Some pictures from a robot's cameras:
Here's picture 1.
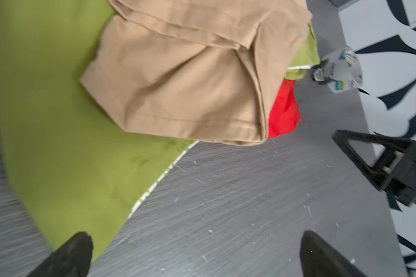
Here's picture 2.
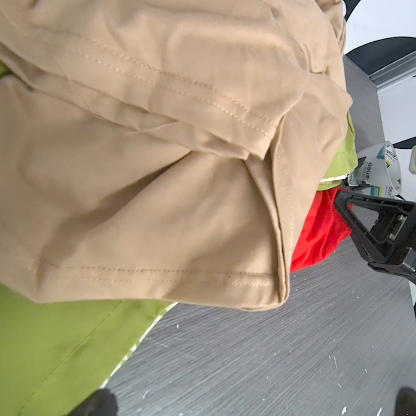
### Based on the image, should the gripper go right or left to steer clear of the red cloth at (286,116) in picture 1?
Left.

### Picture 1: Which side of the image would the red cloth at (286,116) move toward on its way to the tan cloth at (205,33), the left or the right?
Left.

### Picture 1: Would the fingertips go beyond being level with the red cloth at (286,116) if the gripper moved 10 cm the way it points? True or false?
False.

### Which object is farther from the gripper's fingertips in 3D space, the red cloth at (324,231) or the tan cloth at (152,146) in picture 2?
The red cloth.

